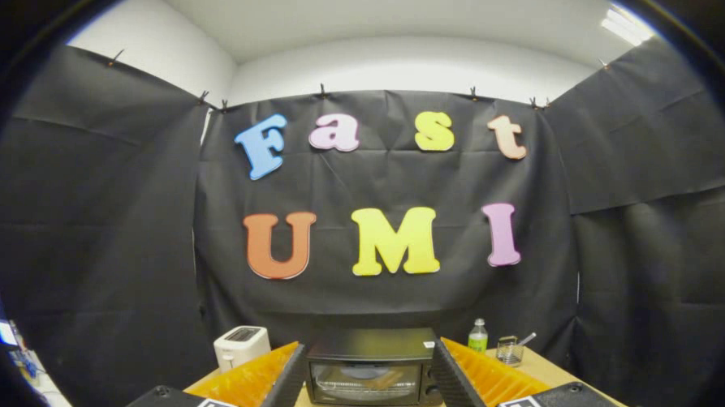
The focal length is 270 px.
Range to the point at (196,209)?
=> 105.5 cm
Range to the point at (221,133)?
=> 123.4 cm
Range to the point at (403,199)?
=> 111.2 cm
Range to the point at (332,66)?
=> 185.2 cm
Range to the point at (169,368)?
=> 64.6 cm
